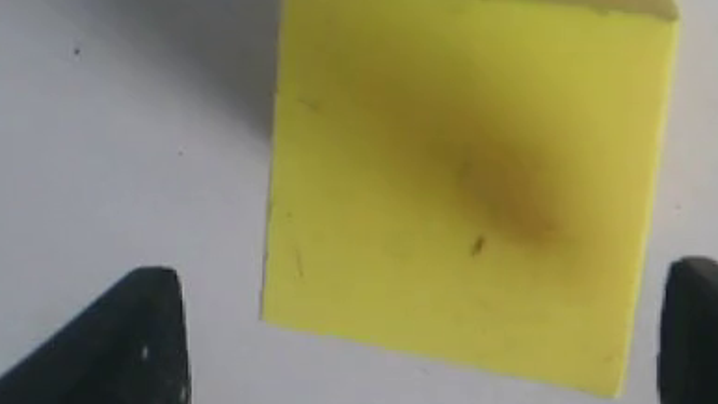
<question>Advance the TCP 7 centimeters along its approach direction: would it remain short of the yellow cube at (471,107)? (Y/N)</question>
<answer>N</answer>
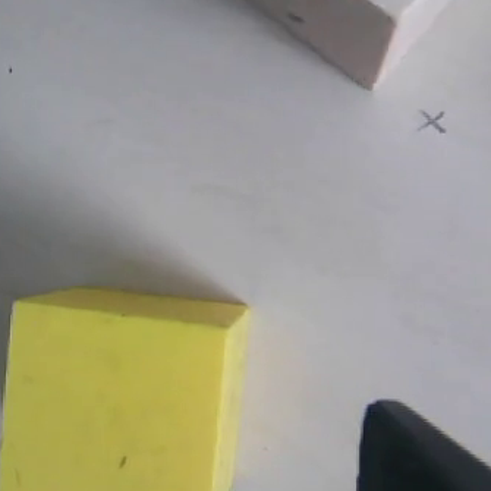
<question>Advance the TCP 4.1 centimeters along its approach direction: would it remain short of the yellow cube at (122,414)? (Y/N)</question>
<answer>Y</answer>
